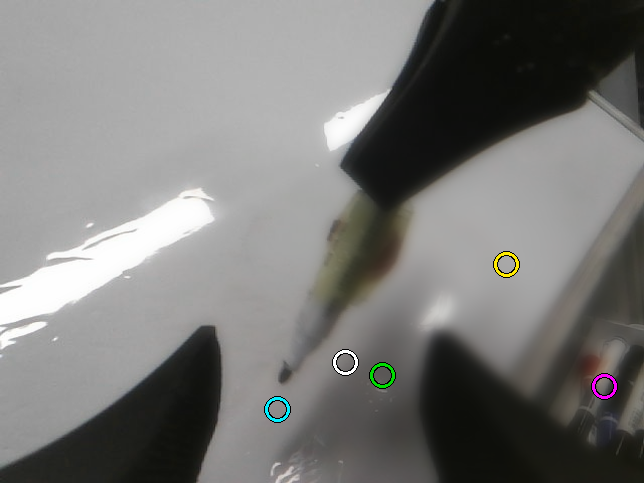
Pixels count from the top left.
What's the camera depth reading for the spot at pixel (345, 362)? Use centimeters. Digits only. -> 25.7
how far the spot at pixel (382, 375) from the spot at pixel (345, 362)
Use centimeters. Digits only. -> 2.2
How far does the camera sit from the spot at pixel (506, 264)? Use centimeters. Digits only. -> 34.9
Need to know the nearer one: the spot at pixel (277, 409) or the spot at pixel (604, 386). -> spot at pixel (277, 409)
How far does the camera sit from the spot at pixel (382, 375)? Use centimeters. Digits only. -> 26.1
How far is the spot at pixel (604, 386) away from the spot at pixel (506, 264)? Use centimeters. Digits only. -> 21.2
